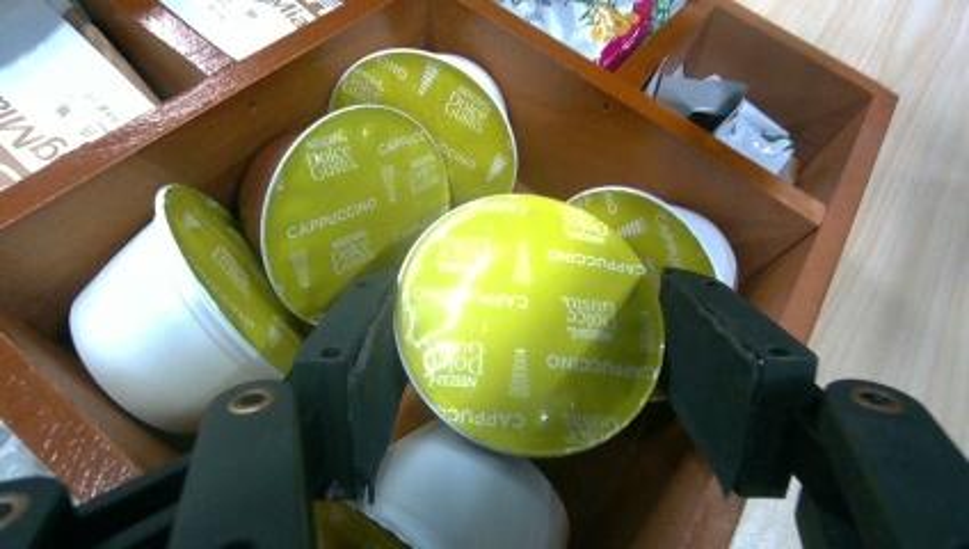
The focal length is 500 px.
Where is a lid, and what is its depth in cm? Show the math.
Location: (529, 316)
Endpoints: (396, 324), (661, 324)
Span in pixels = 661 - 396 = 265 px
True span: about 4.7 cm
Distance = focal length * true span / span in pixels = 500 * 4.7 / 265 = 8.9 cm
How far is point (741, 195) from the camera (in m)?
0.121
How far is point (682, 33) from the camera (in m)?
0.143
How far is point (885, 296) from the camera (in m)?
0.174
